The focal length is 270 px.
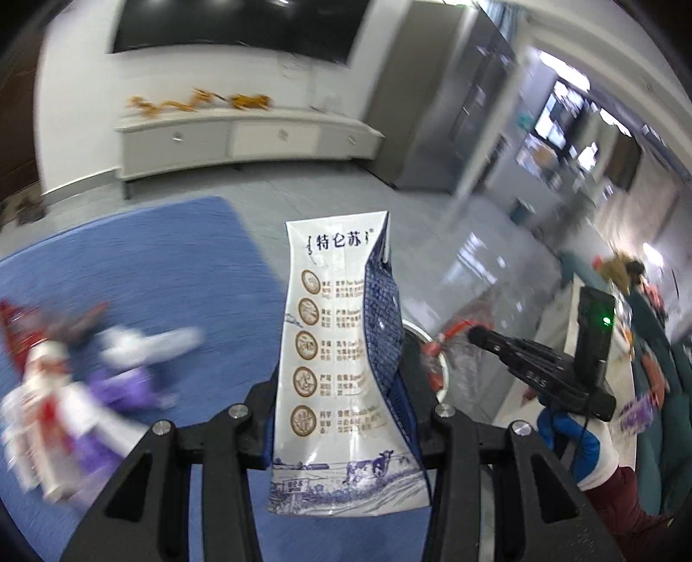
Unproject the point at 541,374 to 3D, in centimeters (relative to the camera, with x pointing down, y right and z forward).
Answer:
(7.1, 17.0, 17.3)

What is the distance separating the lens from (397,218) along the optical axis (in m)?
1.64

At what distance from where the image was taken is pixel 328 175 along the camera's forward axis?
1.80 m

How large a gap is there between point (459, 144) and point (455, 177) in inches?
16.87

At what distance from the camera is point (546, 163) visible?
270.5 cm

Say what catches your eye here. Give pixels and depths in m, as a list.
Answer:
- flattened white-and-blue milk carton (346, 368): 0.096 m

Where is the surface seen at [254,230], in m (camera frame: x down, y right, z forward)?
(-0.276, -0.397, 1.123)

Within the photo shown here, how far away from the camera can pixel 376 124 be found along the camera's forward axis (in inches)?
72.41

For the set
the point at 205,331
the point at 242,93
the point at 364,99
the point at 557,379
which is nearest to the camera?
the point at 557,379

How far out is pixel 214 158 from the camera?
1.22 meters

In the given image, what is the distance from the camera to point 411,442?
0.249 feet

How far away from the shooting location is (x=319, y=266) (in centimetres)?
11.3

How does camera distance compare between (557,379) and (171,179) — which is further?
(171,179)

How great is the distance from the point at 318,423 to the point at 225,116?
4.948ft

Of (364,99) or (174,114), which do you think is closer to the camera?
(174,114)

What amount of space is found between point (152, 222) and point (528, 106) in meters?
4.33

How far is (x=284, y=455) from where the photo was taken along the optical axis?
2.98 inches

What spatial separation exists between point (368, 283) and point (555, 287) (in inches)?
107.15
